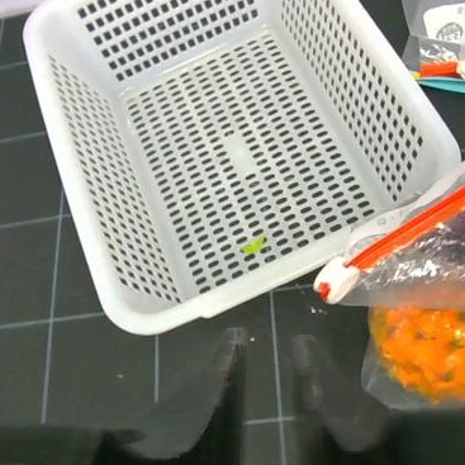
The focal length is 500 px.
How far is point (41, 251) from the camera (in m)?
0.486
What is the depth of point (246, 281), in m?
0.326
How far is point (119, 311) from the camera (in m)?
0.332
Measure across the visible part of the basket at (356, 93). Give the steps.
True span ~ 27.1 cm
Opposite edges: (61, 177), (402, 63)
Span in pixels = sqrt((402 - 61)**2 + (177 - 63)**2) = 360 px
